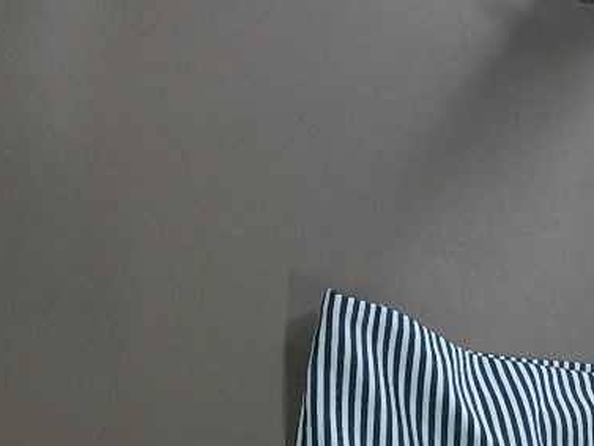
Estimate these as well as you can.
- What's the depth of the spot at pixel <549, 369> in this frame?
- 380 mm.
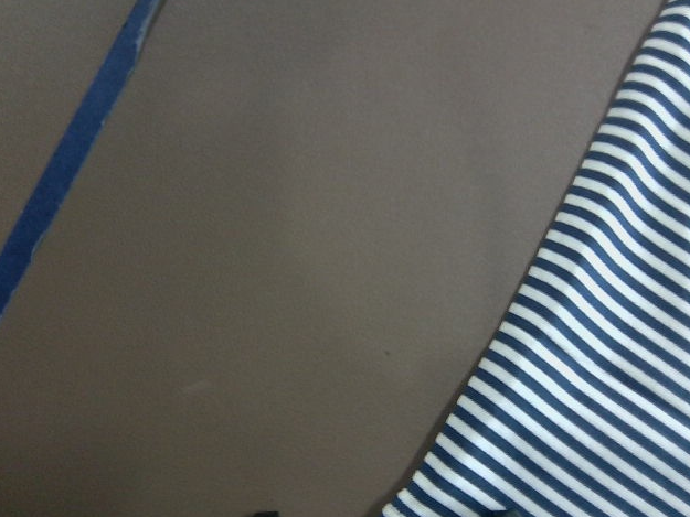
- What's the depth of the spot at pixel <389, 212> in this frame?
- 158 mm.
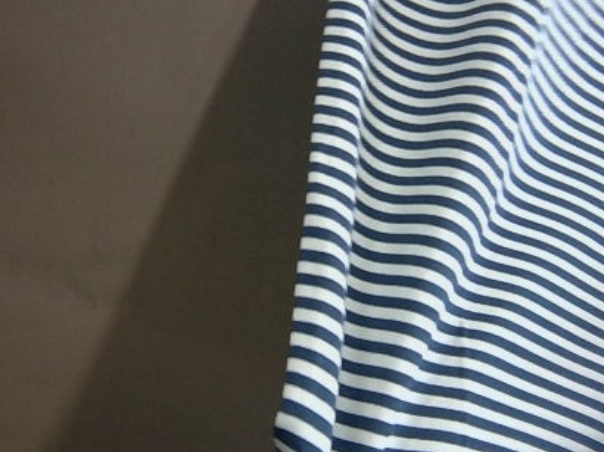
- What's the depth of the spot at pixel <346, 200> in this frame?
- 187 mm.
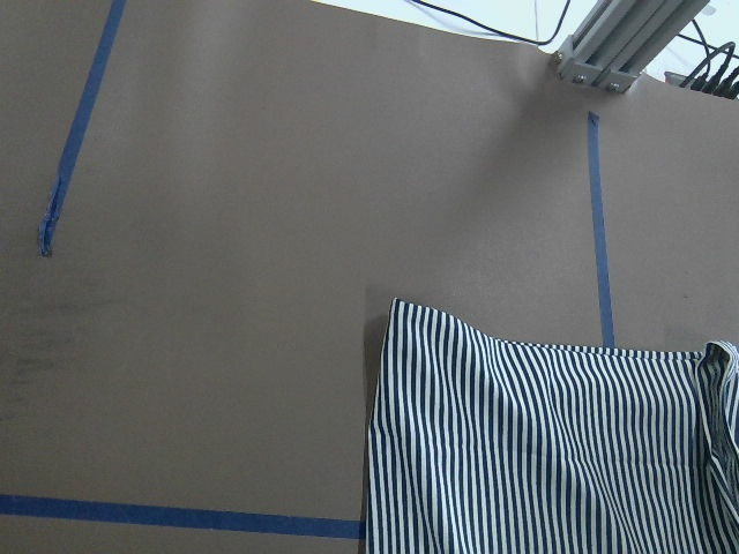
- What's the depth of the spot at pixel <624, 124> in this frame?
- 475 mm.
